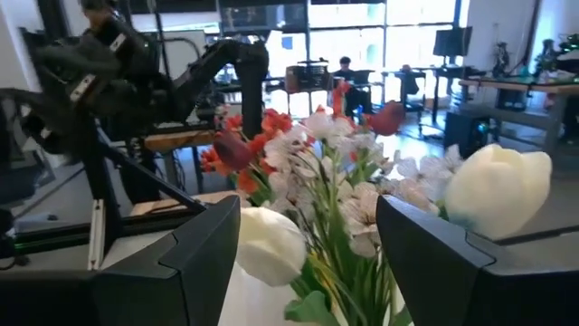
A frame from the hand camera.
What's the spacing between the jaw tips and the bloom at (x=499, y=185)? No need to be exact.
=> 4 in
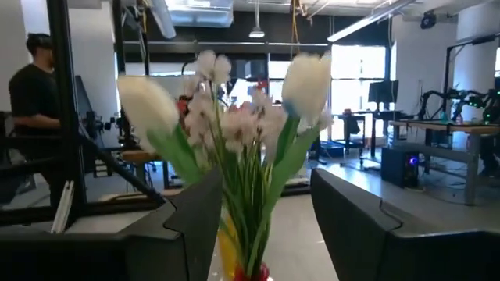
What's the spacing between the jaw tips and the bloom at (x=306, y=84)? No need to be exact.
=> 5 in
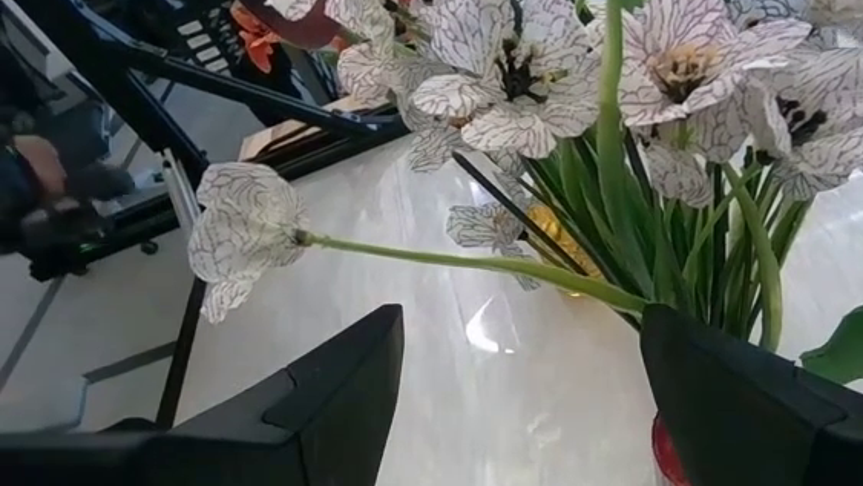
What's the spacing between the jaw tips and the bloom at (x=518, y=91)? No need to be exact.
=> 2 in
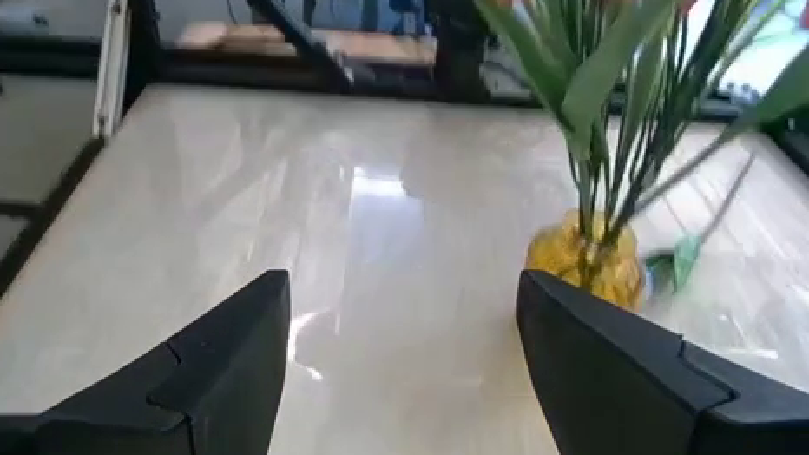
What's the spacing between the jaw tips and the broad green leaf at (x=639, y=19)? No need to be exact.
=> 7 in
